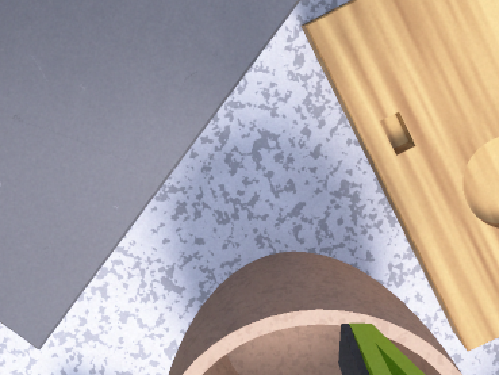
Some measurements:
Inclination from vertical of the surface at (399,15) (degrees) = 90
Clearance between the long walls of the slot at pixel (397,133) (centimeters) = 0.7
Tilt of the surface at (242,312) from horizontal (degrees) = 89
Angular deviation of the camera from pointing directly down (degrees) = 12
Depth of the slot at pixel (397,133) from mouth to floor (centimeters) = 1.0
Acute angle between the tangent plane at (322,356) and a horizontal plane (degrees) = 0
